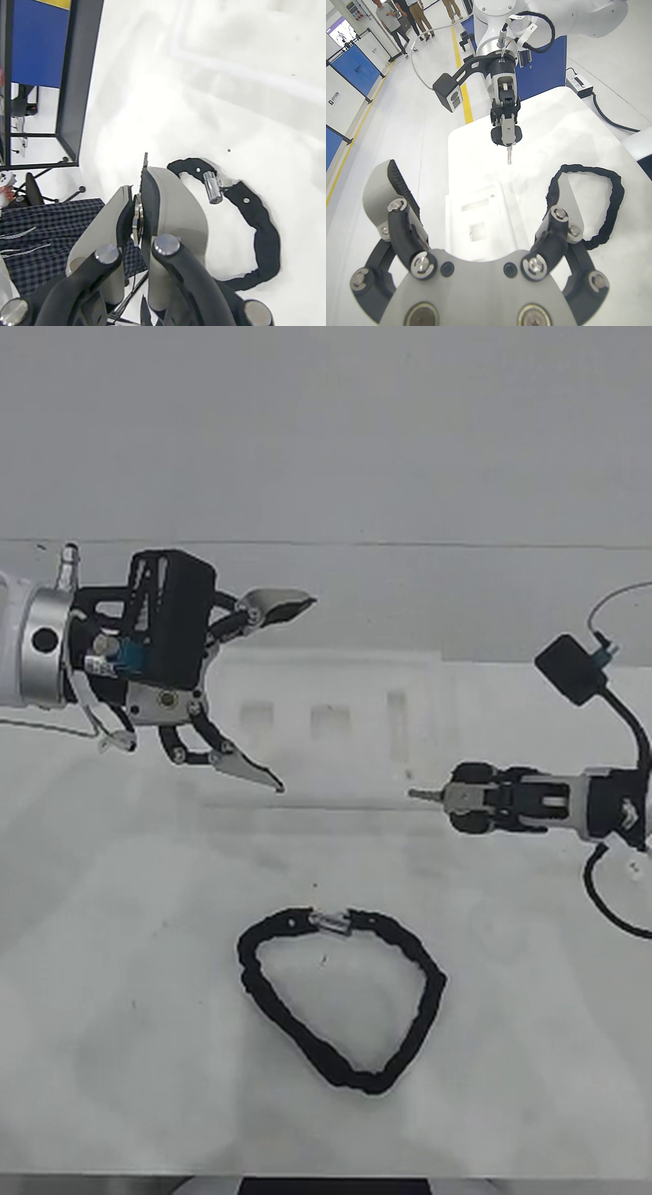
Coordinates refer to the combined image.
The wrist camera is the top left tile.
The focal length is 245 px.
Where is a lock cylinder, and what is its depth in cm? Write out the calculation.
Position in the image: (211, 187)
Edges: (208, 171), (216, 203)
Size in the image = sqrt((216 - 208)^2 + (203 - 171)^2) = 33 px
Actual size ≈ 5.1 cm
Distance from the camera = focal length * actual size / size in the image = 245 * 5.1 / 33 = 37.9 cm
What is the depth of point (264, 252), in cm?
31.0
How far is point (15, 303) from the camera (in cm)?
7.0
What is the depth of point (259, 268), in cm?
31.6
